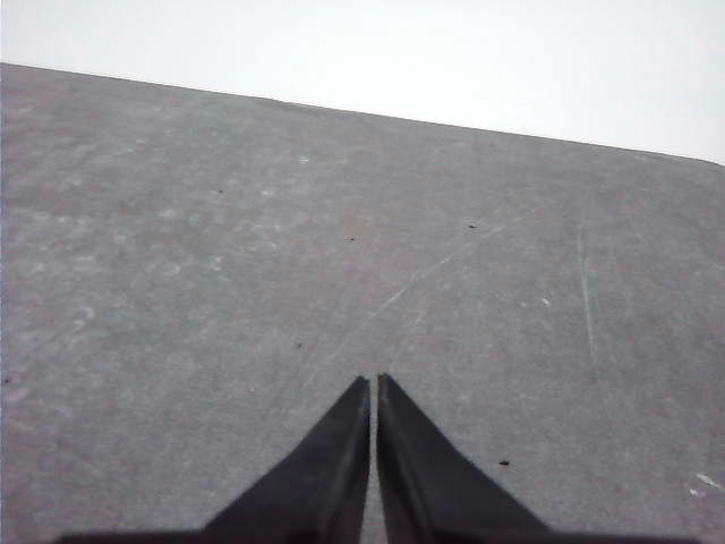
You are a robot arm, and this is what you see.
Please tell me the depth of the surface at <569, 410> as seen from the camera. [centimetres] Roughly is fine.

Somewhere near 28 centimetres.

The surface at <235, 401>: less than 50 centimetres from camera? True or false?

True

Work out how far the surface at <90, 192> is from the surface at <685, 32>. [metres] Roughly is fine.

0.67 metres or so.

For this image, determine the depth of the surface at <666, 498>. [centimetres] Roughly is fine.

About 24 centimetres from the camera.

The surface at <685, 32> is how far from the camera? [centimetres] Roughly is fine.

Approximately 61 centimetres.

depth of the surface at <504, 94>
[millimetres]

It's roughly 663 millimetres from the lens.

